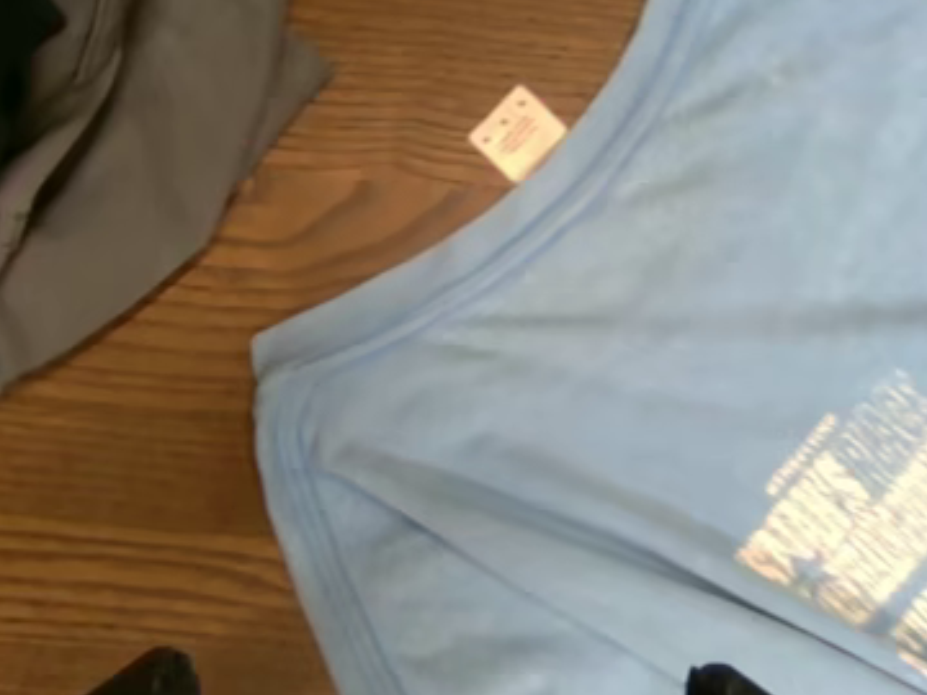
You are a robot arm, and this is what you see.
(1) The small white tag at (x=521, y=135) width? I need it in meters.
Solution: Probably around 0.027 meters.
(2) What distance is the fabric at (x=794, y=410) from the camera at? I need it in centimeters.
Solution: It's about 28.4 centimeters away.
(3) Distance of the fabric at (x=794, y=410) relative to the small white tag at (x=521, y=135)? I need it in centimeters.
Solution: Somewhere around 13.2 centimeters.
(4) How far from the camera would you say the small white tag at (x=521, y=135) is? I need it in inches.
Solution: Estimated at 11.1 inches.
